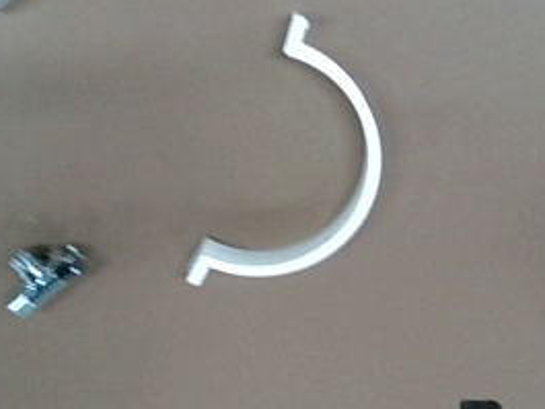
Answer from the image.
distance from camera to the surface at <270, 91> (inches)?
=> 20.7 inches
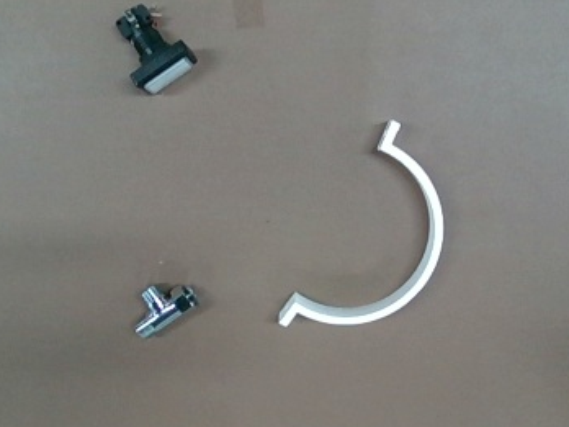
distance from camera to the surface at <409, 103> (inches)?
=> 21.1 inches
